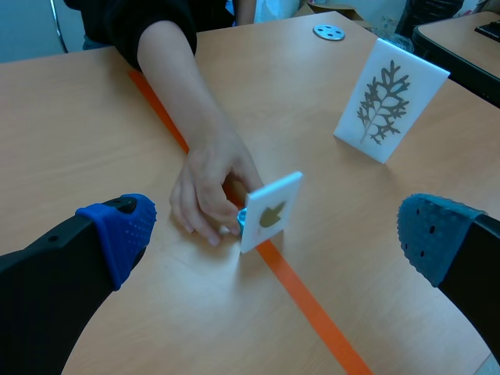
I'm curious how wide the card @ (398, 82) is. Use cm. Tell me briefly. To grasp the card @ (398, 82), the gripper must open about 9.1 centimeters.
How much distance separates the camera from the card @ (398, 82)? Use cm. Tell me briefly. The distance from the camera to the card @ (398, 82) is 38.5 centimeters.
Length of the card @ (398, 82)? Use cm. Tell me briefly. Based on the photo, the length of the card @ (398, 82) is estimated at 14.9 centimeters.
